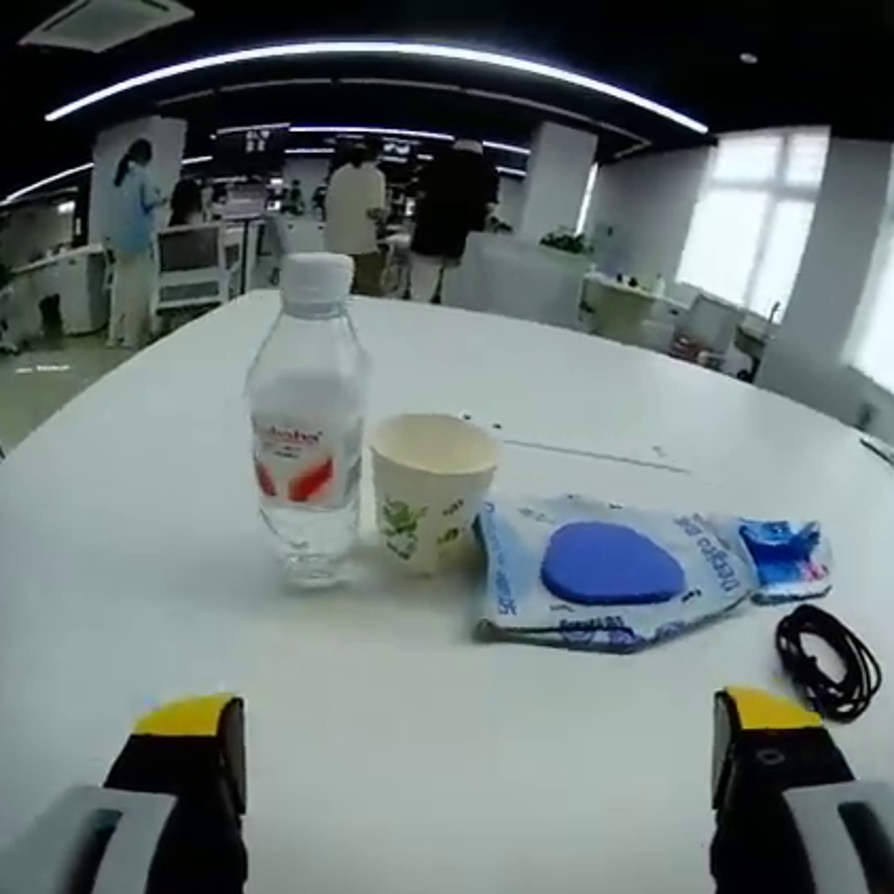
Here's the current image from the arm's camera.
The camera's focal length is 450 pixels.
the paper cup how wide
Answer in inches. Leave out the unit. 2.4
Is the thin white strip or is the paper cup the farther one from the camera? thin white strip
Which one is deeper in the image, the small blue packet or the white table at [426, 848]? small blue packet
Give the true size of the paper cup along its longest axis. Answer in inches. Leave out the unit. 3.7
